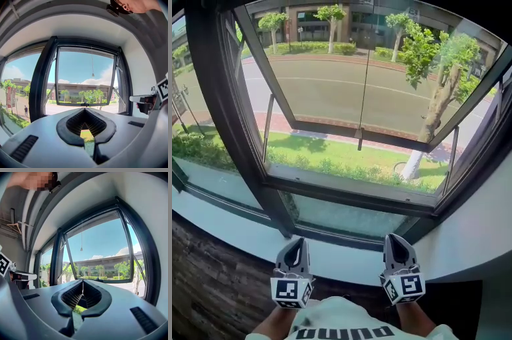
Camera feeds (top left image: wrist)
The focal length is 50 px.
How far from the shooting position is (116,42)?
0.47 m

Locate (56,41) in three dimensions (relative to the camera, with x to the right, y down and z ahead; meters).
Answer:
(-0.306, -0.471, 0.415)

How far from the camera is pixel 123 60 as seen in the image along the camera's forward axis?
0.49 metres

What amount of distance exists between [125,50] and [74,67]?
709mm

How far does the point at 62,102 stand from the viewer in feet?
2.09

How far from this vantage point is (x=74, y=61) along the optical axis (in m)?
0.56

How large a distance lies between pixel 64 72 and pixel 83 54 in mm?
322

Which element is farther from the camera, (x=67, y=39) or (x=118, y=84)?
(x=118, y=84)

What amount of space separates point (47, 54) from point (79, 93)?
566 millimetres

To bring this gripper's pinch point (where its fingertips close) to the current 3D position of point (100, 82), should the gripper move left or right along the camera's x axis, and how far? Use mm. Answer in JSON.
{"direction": "right", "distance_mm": 211}

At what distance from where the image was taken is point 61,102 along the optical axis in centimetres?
63.7

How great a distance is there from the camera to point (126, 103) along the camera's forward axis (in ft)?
1.34

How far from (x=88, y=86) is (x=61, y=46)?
1.957 ft

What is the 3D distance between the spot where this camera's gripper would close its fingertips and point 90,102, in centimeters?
62.6

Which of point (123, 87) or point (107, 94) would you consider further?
point (107, 94)

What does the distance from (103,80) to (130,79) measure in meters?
0.32

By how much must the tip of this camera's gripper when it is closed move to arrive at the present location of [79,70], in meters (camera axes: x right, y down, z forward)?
(-0.062, -0.222, 0.476)

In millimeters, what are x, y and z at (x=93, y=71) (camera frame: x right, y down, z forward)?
(118, -164, 609)

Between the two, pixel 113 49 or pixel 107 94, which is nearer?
pixel 113 49

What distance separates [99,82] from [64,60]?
1.753ft

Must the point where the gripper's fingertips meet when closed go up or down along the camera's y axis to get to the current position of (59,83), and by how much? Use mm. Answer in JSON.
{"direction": "up", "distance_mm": 60}

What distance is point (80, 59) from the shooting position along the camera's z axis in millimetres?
572

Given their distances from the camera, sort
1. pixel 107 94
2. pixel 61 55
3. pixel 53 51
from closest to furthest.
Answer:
1. pixel 53 51
2. pixel 61 55
3. pixel 107 94

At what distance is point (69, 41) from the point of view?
436 mm

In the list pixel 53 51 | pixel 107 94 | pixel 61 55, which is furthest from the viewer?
pixel 107 94

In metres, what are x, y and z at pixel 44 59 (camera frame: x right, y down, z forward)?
(-0.347, -0.212, 0.345)

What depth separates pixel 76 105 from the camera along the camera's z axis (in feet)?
2.18
